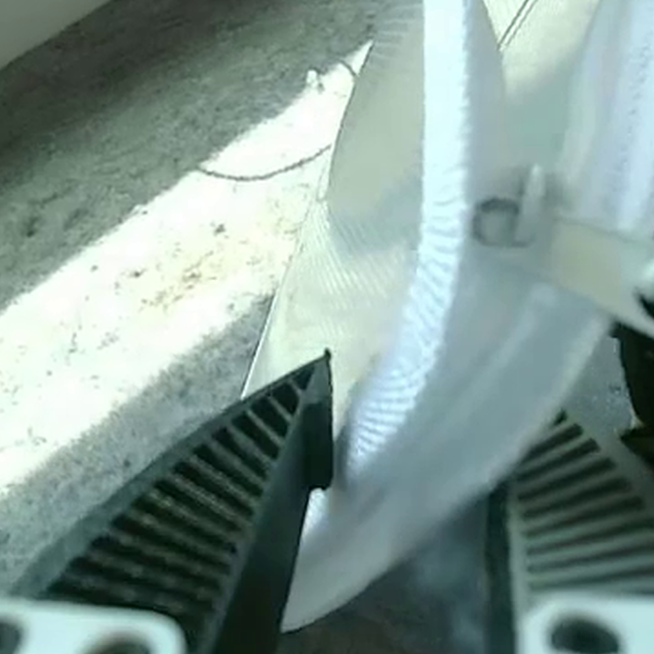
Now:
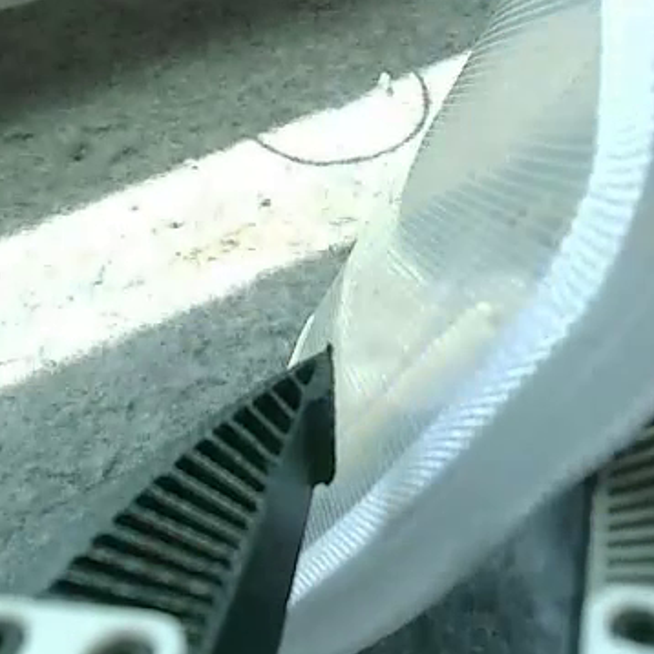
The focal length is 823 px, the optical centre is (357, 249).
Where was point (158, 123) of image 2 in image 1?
[102, 178]
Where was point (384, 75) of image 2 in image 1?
[311, 73]
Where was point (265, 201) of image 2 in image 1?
[219, 228]
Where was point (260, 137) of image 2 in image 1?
[202, 166]
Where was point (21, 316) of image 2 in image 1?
[4, 403]
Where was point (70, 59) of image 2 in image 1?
[6, 139]
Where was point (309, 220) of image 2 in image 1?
[265, 235]
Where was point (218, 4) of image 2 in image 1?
[138, 48]
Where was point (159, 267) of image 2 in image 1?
[128, 319]
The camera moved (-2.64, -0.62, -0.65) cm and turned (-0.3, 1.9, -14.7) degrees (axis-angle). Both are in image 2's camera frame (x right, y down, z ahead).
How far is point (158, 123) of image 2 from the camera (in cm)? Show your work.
In image 1: (102, 178)
Lens distortion: small
Corrected for the turn = (102, 178) rotated by (0.3, -1.9, 14.7) degrees = (99, 106)
Parallax in x = 99 - 158 = -59 px
Pixels from centre = 99 - 357 = -258 px
Depth = (focal length * move right - pixels from centre * move ahead) / parallax = (823 * (-2.64) - (-258) * (-0.65)) / (-59) = (-2172.72 - 167.7) / (-59) = -2340.42 / (-59) = 39.7 cm
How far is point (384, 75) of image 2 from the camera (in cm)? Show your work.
In image 1: (311, 73)
Lens distortion: small
Corrected for the turn = (311, 73) rotated by (0.3, -1.9, 14.7) degrees = (331, 59)
Parallax in x = 331 - 384 = -53 px
Pixels from centre = 331 - 357 = -26 px
Depth = (focal length * move right - pixels from centre * move ahead) / parallax = (823 * (-2.64) - (-26) * (-0.65)) / (-53) = (-2172.72 - 16.9) / (-53) = -2189.62 / (-53) = 41.3 cm
